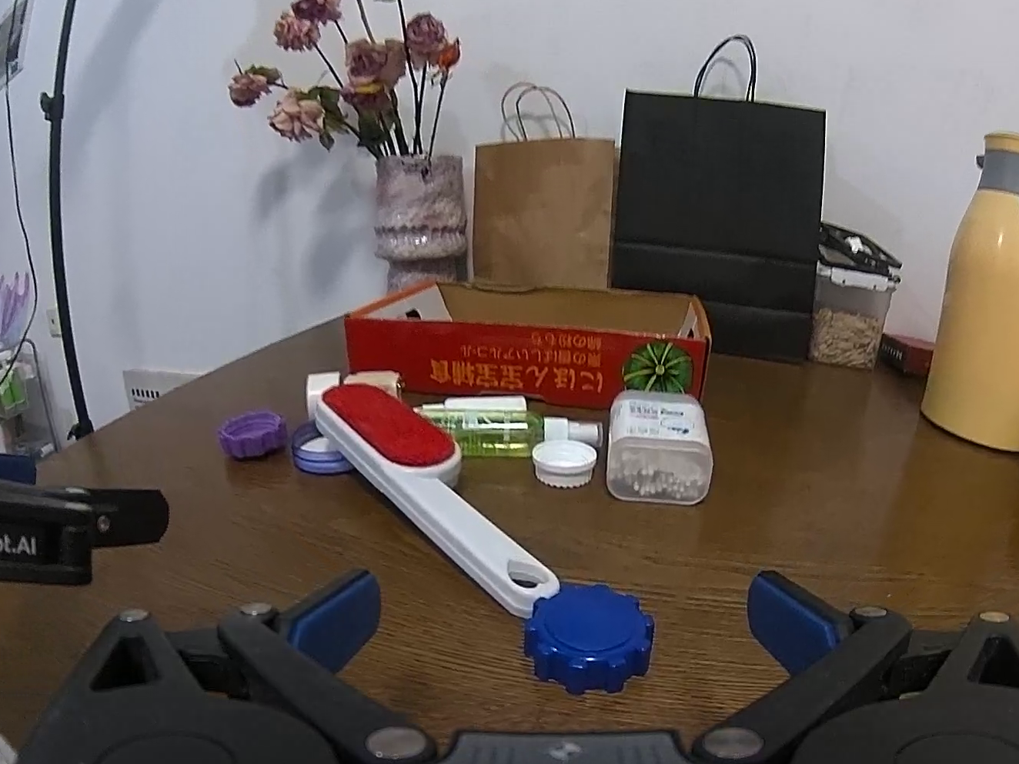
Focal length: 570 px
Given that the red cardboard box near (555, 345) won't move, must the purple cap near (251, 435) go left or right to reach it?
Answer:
Right
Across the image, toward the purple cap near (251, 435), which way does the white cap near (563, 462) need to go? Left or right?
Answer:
Left
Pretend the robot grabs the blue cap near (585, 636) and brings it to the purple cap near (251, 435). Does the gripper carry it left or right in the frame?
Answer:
Left
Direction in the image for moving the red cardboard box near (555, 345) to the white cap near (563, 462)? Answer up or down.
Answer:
Down
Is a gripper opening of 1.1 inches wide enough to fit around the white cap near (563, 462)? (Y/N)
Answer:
N
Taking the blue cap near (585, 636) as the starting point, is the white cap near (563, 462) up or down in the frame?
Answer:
Up
